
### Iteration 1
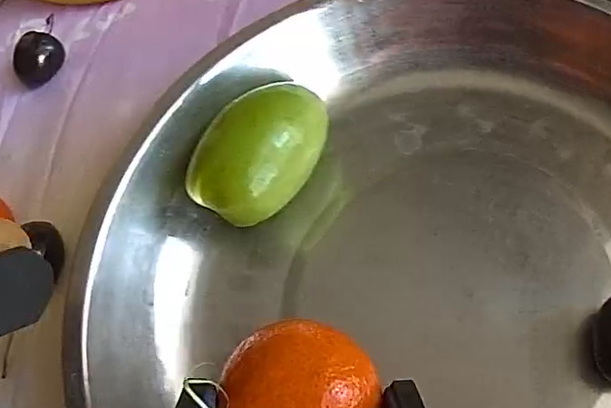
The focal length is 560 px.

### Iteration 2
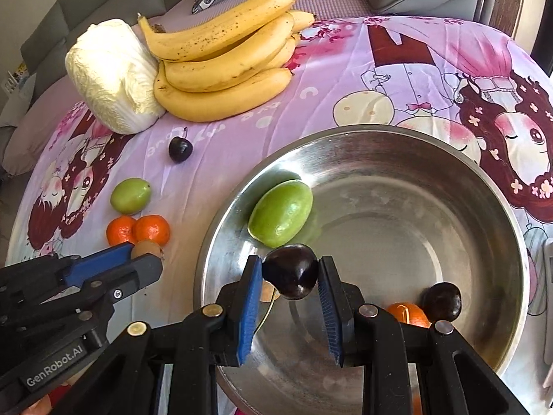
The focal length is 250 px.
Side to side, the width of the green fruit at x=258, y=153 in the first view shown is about 3.7 cm.
